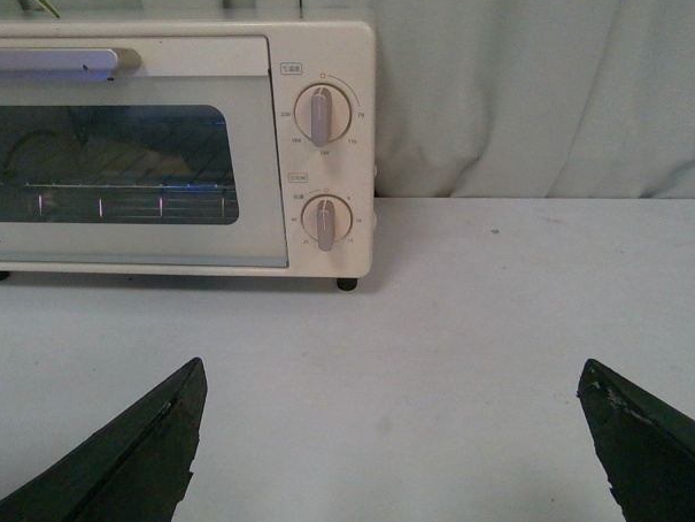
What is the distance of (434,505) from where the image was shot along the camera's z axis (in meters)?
0.228

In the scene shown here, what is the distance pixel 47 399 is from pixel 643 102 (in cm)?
59.2

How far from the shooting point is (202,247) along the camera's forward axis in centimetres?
34.8

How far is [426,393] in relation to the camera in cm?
29.1

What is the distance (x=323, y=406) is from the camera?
0.929ft

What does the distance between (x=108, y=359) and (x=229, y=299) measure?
0.099m

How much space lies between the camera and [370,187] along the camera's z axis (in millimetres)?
313

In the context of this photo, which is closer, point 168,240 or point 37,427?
point 37,427

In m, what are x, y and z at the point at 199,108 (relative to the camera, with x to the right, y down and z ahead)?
(-0.095, -0.098, 0.294)

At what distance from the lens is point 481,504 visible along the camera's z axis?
22.9 centimetres

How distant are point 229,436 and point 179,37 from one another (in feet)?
0.777

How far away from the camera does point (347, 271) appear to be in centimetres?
35.0

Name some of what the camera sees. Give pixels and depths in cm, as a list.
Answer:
- pale curtain (529, 89): 46.8 cm

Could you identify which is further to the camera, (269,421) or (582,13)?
(582,13)

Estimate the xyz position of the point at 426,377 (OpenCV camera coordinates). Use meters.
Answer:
(0.053, 0.078, 0.303)

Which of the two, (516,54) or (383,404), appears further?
(516,54)

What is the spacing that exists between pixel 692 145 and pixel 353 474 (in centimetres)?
51.4

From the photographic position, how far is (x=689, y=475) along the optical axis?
7.1cm
